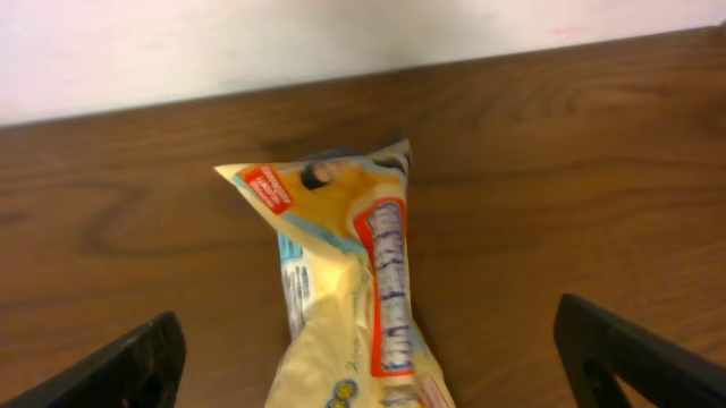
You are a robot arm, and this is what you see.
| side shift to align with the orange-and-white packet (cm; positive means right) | -1.0 |
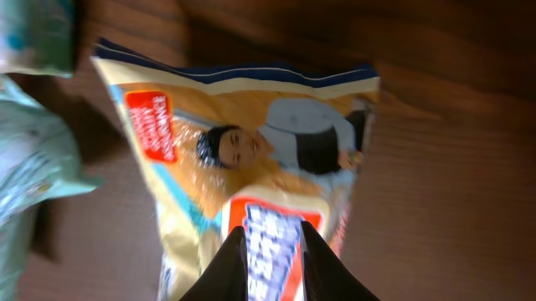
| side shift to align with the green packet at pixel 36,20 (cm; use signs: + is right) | -10.0 |
